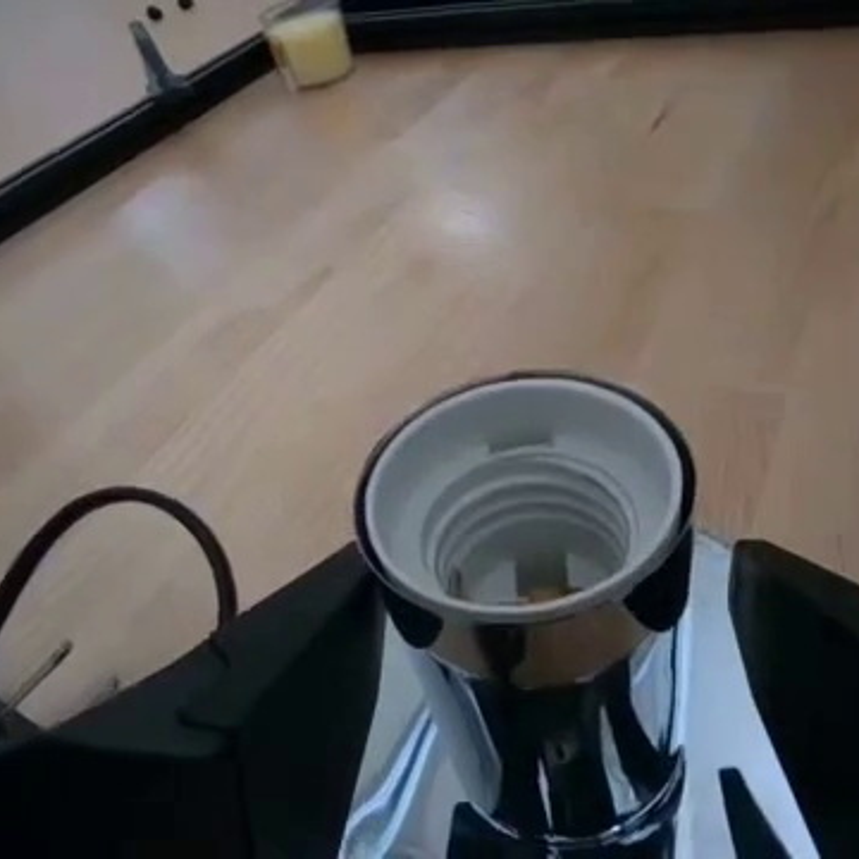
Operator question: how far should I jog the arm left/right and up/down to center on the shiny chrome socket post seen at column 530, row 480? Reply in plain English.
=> Before approaching the shiny chrome socket post seen at column 530, row 480, the arm must first move 0.4cm to the left and 1.3cm up.
